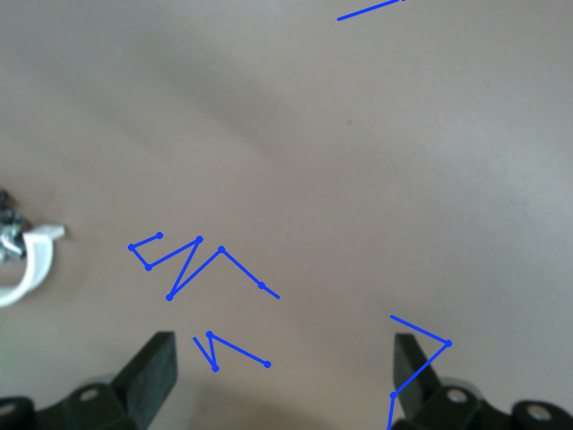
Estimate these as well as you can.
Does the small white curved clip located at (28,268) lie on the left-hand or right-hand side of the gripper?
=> Left
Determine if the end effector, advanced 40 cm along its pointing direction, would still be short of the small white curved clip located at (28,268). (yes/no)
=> No
